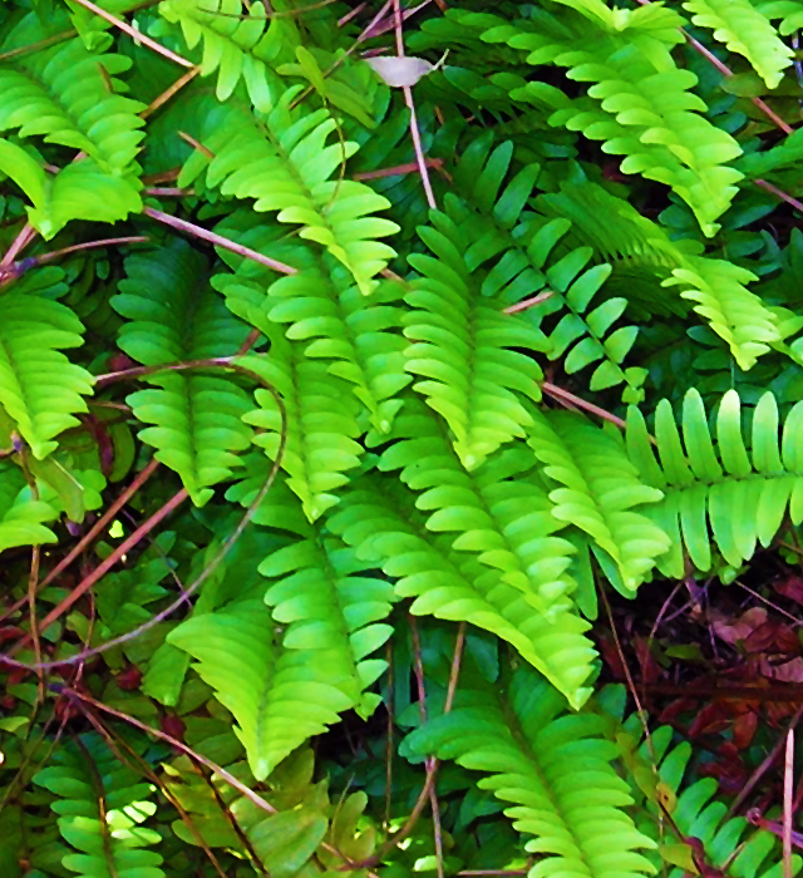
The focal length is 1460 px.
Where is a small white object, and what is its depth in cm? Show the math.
Pixel: (402, 69)
Edge pixels: (368, 63), (437, 68)
Size in the image = sqrt((437 - 368)^2 + (68 - 63)^2) = 69 px
Physical size: about 3.9 cm
Depth = focal length * physical size / size in the image = 1460 * 3.9 / 69 = 82.5 cm
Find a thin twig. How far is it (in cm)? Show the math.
Pixel: (218, 241)
Edge pixels: (143, 210), (295, 272)
Size in the image = sqrt((295 - 143)^2 + (272 - 210)^2) = 164 px
Physical size: about 8.8 cm
Depth = focal length * physical size / size in the image = 1460 * 8.8 / 164 = 78.3 cm
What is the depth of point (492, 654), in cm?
81.4
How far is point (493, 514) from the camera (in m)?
0.738
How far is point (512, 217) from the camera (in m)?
0.835
